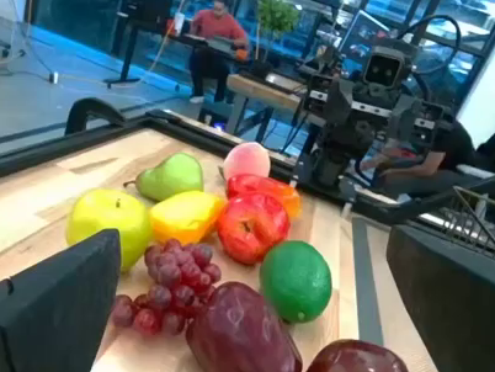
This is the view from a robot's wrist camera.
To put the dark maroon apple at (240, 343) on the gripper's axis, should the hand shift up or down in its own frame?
Down.
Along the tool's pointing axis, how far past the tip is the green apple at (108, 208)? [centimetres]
Approx. 22.6 centimetres.
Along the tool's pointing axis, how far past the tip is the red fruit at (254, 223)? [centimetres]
Approx. 29.5 centimetres.
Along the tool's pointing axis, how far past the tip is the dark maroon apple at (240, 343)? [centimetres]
Approx. 11.6 centimetres.
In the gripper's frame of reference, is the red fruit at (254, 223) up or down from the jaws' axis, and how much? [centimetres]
Down by 14.1 centimetres.
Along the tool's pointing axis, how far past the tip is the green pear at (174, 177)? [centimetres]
Approx. 37.6 centimetres.
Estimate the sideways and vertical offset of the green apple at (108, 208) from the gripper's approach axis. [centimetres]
Left by 10.7 centimetres, down by 9.2 centimetres.
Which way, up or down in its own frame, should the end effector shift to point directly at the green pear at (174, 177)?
Down.
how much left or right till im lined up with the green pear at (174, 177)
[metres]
Left by 0.067 metres.
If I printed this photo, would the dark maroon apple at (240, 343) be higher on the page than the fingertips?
No.
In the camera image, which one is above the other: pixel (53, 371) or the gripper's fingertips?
The gripper's fingertips.
